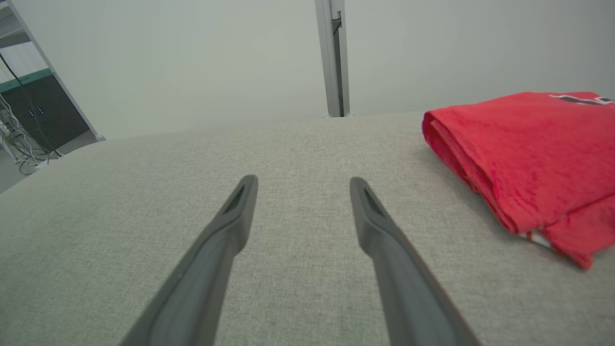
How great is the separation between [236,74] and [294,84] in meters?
0.175

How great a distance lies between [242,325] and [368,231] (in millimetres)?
117

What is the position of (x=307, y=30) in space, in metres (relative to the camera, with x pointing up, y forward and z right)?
(0.352, 0.591, 0.004)

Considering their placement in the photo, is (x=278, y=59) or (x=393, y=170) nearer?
(x=393, y=170)

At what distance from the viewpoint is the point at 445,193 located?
20.7 centimetres

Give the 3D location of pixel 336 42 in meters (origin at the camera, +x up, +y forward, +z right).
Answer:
(0.332, 0.606, 0.078)

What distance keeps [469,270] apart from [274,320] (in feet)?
0.427

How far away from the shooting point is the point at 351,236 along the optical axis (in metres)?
0.186

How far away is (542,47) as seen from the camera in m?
0.503

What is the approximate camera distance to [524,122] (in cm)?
19.2

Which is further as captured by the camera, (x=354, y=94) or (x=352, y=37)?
(x=354, y=94)

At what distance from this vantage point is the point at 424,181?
22.3cm

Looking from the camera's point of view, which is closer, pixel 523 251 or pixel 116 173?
pixel 523 251

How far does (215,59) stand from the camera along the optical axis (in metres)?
0.675

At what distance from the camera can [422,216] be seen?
7.50 inches

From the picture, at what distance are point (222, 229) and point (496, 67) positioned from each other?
2.378 ft

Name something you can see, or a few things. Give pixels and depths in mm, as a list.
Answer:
- garment [528,154]: 175 mm

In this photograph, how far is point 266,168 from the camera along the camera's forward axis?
0.925 feet
